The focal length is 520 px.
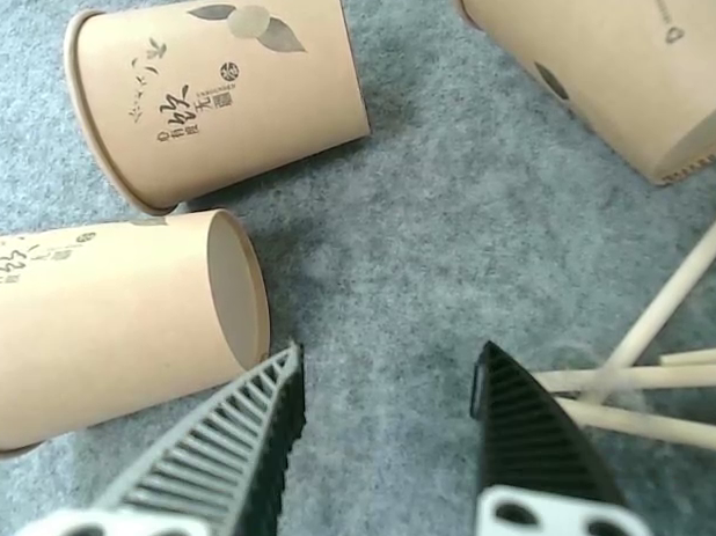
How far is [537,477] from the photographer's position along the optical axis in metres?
0.083

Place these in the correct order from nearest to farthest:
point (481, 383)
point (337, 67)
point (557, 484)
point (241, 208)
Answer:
1. point (557, 484)
2. point (481, 383)
3. point (337, 67)
4. point (241, 208)

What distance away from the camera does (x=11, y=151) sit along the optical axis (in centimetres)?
23.9

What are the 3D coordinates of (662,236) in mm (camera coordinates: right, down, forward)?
(85, -9, 147)

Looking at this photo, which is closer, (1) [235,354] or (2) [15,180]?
(1) [235,354]

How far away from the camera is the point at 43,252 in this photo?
0.136 metres

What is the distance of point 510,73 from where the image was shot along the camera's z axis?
175mm

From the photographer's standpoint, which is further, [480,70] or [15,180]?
[15,180]

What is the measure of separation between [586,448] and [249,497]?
0.186ft

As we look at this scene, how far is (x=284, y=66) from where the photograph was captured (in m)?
0.146

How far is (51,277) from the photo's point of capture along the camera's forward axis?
0.131 metres

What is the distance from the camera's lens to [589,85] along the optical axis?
13.7 cm

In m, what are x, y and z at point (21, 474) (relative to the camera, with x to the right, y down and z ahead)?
(-0.121, 0.074, 0.187)

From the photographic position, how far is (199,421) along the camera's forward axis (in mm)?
96

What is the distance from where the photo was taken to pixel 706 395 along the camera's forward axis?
135mm

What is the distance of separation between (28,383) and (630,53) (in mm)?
168

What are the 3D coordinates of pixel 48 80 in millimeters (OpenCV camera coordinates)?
(-145, -88, 245)

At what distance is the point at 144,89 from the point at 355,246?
0.077 metres

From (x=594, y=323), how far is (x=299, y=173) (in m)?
0.109

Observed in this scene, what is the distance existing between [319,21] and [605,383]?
12.3cm

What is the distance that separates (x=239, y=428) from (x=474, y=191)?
10.7 centimetres

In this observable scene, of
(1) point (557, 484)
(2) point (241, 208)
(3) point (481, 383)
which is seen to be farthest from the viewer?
(2) point (241, 208)

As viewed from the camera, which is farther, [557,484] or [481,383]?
[481,383]
